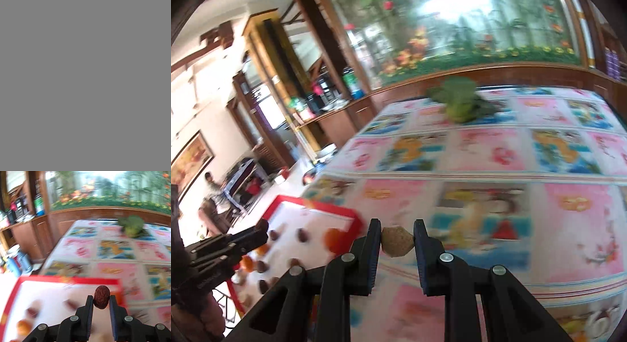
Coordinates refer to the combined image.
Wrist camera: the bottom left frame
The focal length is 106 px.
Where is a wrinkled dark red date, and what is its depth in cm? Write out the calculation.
Position in the image: (102, 297)
Endpoints: (98, 308), (104, 285)
Size in the image = sqrt((104 - 98)**2 + (308 - 285)**2) = 24 px
Actual size ~ 2.8 cm
Distance = focal length * actual size / size in the image = 106 * 2.8 / 24 = 12.4 cm
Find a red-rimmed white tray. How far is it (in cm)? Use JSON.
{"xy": [67, 280], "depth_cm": 23.4}
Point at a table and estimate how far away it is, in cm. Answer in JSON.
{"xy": [161, 248], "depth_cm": 38.9}
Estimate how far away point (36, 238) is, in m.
1.203
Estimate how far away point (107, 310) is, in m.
0.208
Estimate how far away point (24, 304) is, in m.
0.198
